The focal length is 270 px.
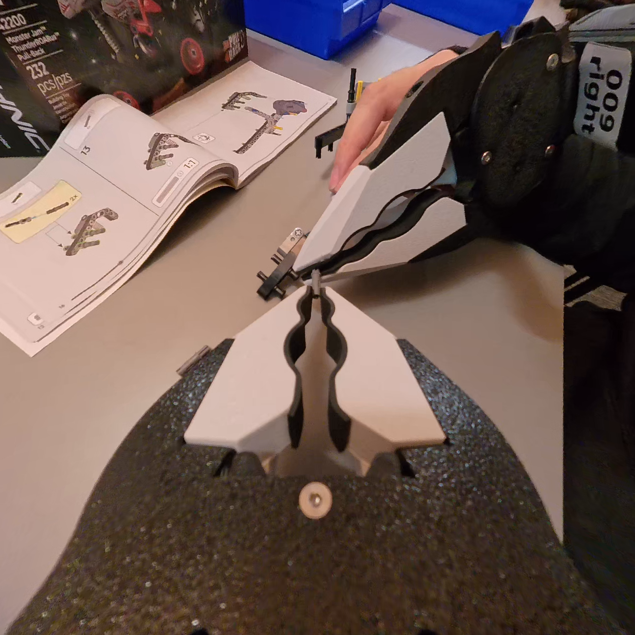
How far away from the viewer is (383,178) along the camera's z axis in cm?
13.1

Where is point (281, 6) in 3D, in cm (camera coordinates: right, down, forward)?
(-4.6, -39.9, 34.2)

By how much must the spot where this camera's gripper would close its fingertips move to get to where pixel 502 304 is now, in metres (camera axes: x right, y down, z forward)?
(0.152, 0.003, 0.066)

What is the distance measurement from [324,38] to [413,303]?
1.260 feet

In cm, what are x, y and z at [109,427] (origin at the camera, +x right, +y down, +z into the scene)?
(-11.6, 6.2, 14.9)

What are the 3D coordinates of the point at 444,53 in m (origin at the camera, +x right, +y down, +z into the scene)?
(0.072, -0.150, 0.151)

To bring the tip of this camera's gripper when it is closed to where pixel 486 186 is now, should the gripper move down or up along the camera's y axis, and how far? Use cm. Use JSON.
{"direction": "up", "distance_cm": 5.7}

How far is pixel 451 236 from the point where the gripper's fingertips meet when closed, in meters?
0.089

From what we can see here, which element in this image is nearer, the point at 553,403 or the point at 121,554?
the point at 121,554

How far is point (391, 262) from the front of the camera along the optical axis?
0.159 metres

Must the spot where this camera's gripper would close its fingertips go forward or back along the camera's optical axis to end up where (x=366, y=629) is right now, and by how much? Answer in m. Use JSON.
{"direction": "back", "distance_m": 0.116}

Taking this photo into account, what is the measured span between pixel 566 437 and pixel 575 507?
0.042m

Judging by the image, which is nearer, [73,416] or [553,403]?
[73,416]

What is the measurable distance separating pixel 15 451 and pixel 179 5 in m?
0.379

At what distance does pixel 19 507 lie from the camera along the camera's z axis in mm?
130

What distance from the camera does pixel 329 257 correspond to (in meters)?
0.147

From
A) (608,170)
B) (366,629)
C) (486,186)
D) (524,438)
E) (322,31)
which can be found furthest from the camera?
(322,31)

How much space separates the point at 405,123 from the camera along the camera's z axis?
12.1 cm

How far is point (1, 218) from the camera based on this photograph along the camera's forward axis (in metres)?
0.198

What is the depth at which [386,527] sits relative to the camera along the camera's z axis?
1.83 inches

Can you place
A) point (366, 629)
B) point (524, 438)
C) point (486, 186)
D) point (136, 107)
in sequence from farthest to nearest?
point (136, 107) → point (524, 438) → point (486, 186) → point (366, 629)

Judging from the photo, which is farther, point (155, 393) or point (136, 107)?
point (136, 107)

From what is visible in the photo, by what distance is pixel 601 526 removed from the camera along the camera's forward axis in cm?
16.1

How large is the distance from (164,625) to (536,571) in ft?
0.185

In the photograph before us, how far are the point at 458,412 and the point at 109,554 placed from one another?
0.078 metres

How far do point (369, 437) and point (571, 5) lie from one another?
1.100 meters

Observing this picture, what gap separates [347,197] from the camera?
135 mm
